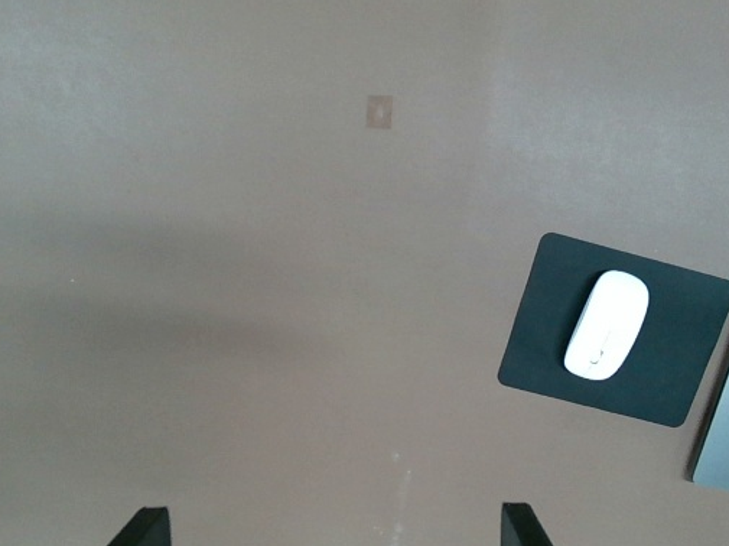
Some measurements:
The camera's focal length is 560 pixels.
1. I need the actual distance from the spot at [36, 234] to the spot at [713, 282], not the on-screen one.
67.6 centimeters
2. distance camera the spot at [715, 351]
56.2 centimeters
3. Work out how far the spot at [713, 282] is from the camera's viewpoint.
55.1 centimeters
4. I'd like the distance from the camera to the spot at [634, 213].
54.3 centimeters
